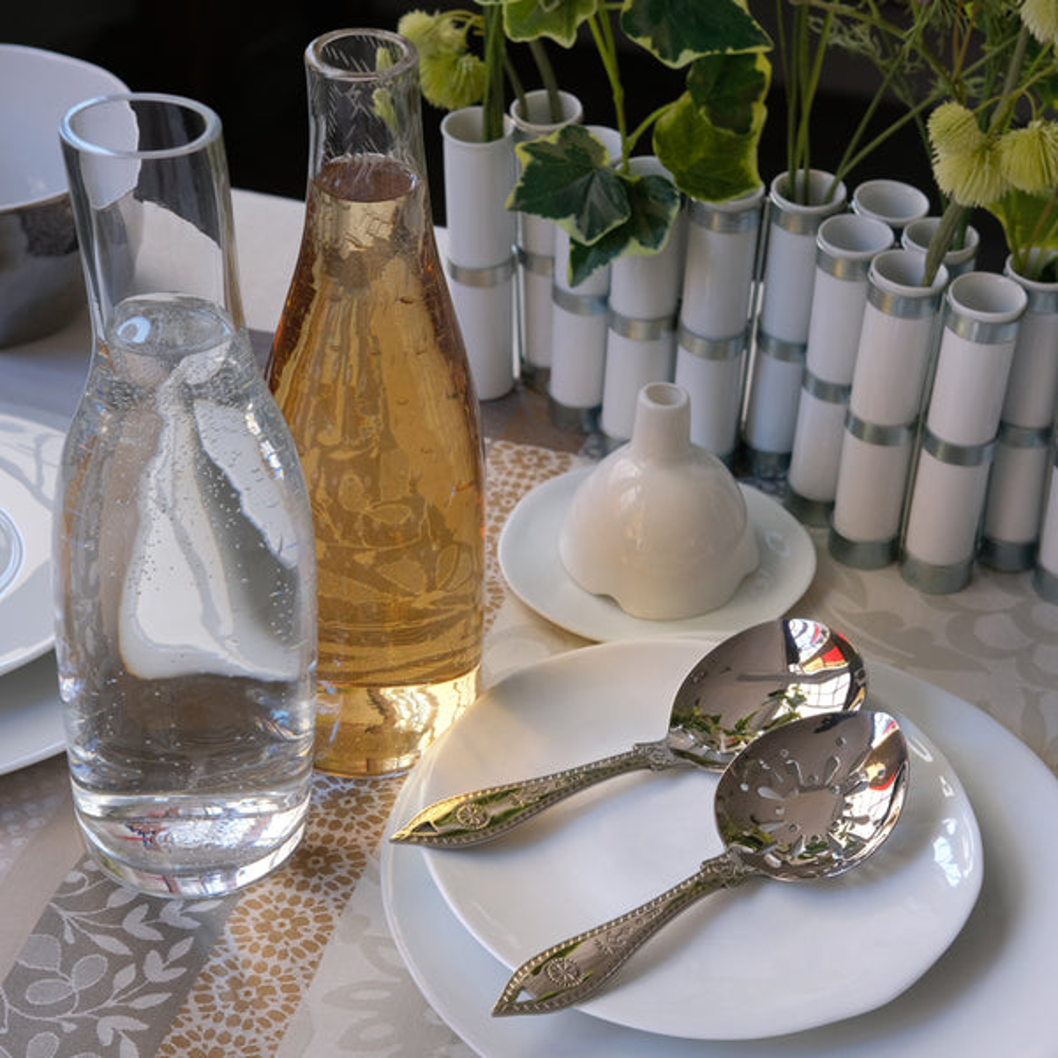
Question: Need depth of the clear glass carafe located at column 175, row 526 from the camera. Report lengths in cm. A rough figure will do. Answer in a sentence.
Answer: I'd say 74 centimeters.

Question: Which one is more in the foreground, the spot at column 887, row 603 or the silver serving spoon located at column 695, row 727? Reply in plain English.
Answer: The silver serving spoon located at column 695, row 727, by the look of it.

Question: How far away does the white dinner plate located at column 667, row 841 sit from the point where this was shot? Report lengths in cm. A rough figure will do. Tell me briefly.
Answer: Depth: 80 centimeters.

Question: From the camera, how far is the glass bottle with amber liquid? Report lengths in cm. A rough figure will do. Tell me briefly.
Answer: 81 centimeters or so.

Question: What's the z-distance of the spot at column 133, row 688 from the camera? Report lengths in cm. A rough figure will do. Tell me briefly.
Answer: Maybe 76 centimeters.

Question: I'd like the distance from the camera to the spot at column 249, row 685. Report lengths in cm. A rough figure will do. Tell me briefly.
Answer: 77 centimeters.

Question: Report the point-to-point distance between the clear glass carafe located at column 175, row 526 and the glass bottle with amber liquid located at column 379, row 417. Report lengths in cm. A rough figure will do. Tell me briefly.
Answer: Roughly 10 centimeters in a straight line.

